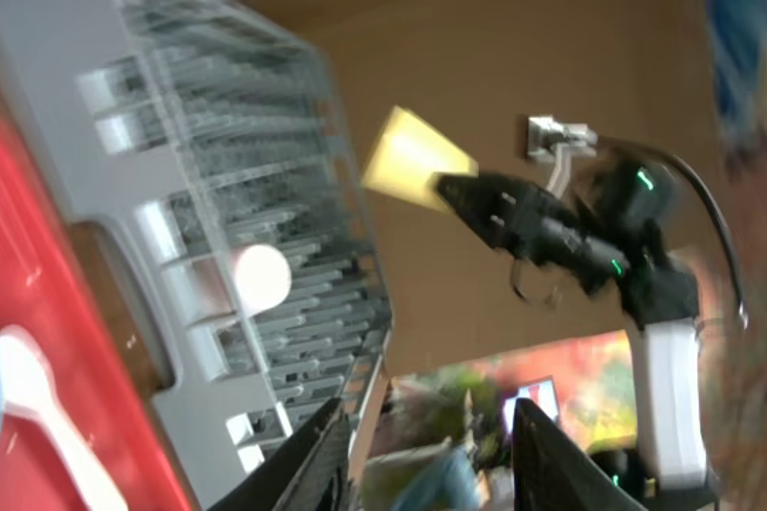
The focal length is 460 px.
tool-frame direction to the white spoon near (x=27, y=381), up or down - down
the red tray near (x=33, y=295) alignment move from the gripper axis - left 261 millimetres / down 81 millimetres
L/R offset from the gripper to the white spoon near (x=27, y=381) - left 243 millimetres
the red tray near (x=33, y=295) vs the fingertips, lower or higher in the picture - higher
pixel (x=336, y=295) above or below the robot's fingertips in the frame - above
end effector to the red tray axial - 184 millimetres
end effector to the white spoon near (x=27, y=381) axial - 141 millimetres
